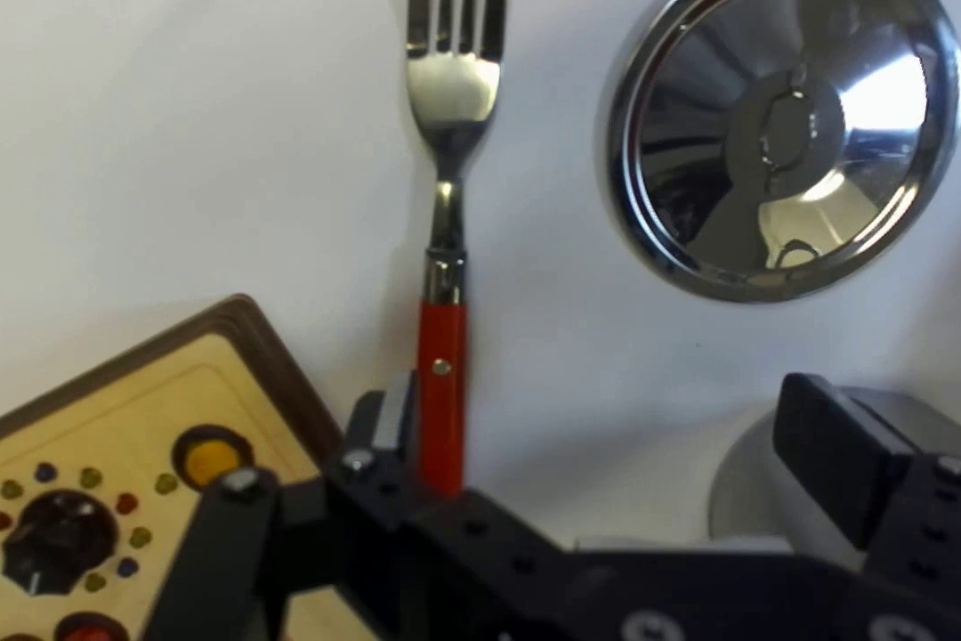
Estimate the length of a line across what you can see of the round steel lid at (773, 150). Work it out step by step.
True size ≈ 10.0 cm
Endpoints: (609, 150), (952, 150)
Size in pixels = 952 − 609 = 343 px
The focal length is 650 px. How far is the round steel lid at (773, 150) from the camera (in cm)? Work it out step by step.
Depth = focal length × true size / size in pixels = 650 × 10.0 / 343 = 19.0 cm
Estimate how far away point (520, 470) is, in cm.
22.7
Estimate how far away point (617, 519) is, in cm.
23.4
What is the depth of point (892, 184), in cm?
19.1
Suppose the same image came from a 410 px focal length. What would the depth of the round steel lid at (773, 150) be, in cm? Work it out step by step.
Depth = focal length × true size / size in pixels = 410 × 10.0 / 343 = 12.0 cm
